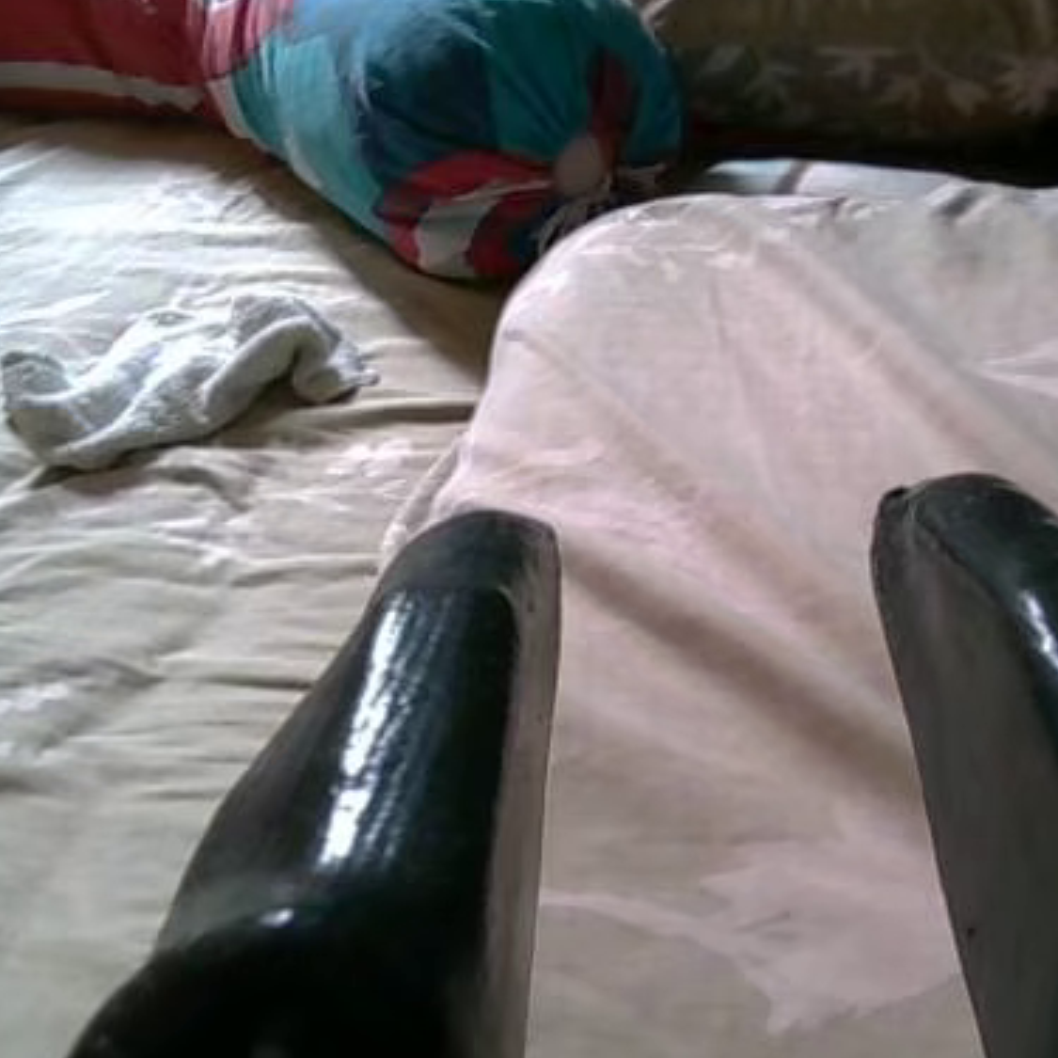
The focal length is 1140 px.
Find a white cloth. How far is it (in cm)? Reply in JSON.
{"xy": [181, 373], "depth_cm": 63.2}
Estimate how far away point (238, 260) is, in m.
0.78
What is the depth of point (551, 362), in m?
0.45
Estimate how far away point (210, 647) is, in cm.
48.9
